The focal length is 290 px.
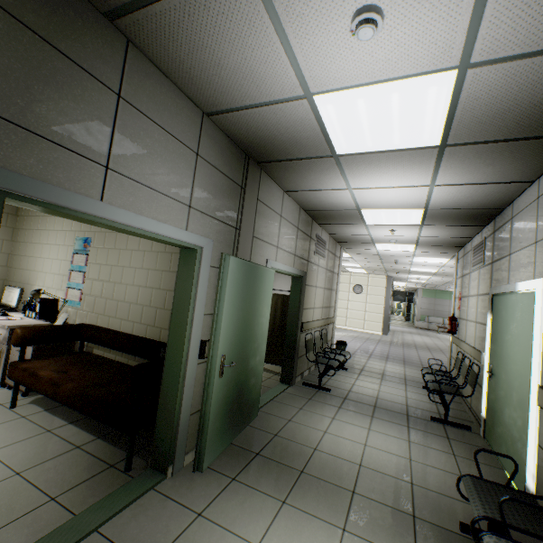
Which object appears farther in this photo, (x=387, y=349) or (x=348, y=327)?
(x=348, y=327)

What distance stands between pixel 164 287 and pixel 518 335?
4.26 metres

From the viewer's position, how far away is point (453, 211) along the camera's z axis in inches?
177

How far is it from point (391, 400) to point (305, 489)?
3.33m

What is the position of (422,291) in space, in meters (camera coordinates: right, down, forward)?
(12.36, 1.64, 24.03)

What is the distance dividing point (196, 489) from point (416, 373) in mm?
6999

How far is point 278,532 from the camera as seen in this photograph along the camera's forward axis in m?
2.17

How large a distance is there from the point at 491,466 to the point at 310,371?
3.62 m

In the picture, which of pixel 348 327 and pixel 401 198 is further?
pixel 348 327

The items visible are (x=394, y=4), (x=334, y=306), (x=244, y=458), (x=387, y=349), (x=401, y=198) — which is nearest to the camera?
(x=394, y=4)

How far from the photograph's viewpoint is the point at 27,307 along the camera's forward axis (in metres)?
4.57

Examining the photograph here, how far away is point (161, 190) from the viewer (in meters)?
2.25

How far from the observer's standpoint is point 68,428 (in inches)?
123

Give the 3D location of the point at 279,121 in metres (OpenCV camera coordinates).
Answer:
(0.07, -1.36, 2.60)

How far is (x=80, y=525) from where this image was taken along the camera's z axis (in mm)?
1966

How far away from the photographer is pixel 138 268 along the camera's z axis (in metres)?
4.01

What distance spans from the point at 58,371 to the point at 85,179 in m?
2.71

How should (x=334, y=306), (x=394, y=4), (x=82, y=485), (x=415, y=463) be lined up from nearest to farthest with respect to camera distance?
(x=394, y=4), (x=82, y=485), (x=415, y=463), (x=334, y=306)

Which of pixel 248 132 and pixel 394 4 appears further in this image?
pixel 248 132

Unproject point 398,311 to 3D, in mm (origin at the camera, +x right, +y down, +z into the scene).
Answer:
(20123, 6347, 46632)

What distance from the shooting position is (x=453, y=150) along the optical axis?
9.10ft

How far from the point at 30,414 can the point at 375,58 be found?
190 inches

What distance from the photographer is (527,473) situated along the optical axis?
286cm
